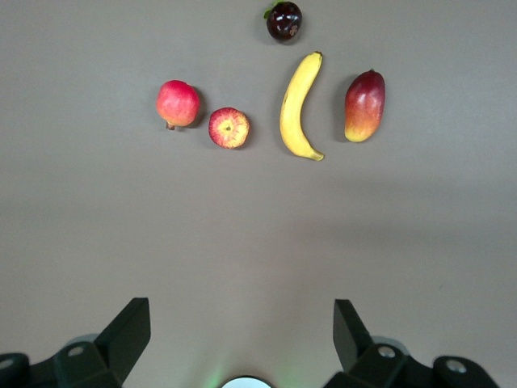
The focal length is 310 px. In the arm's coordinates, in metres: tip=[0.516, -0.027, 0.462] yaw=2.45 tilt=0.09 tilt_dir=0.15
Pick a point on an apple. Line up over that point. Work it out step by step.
Apple: pixel (229, 125)
Going straight down, the gripper lands at: (270, 191)
Offset right in the image ≈ -0.070 m
Offset up in the image ≈ 0.125 m
Image right, in the arm's axes = (cos(yaw), sin(yaw)) = (cos(2.45), sin(2.45)) = (-0.770, 0.638)
Image up, in the arm's axes = (-sin(yaw), cos(yaw)) = (-0.638, -0.770)
Move = offset right × image right + offset up × image up = -0.070 × (-0.770, 0.638) + 0.125 × (-0.638, -0.770) = (-0.026, -0.141) m
Goal = tip + move = (0.516, -0.027) + (-0.026, -0.141) = (0.490, -0.168) m
Length of the move = √((-0.026)² + (-0.141)²) = 0.143 m
Lined up already (within 0.02 m)? 0.143 ≥ 0.02, so no
